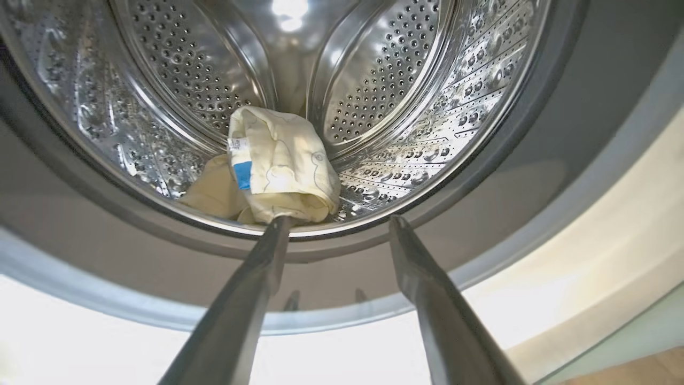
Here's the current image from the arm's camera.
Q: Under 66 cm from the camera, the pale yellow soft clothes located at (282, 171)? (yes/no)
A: Yes
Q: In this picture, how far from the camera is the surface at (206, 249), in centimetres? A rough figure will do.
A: Somewhere near 19 cm.
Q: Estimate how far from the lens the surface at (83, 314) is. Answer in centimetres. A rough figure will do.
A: 15 cm.
